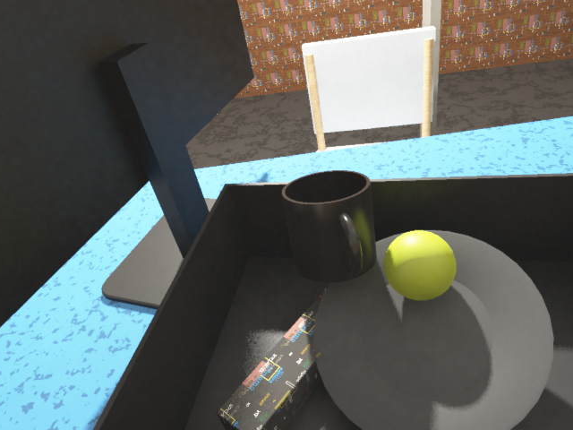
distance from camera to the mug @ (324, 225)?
Approx. 384 mm
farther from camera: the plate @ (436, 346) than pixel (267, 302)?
Nope
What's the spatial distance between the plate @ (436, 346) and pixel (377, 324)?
Approx. 57 mm
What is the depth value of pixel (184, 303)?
Approx. 411 mm
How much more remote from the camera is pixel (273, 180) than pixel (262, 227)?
Approx. 186 mm
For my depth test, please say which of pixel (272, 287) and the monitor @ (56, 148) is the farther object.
Pixel (272, 287)
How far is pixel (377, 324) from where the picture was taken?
Approx. 414 mm
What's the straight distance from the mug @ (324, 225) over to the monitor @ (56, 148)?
Approx. 256 mm
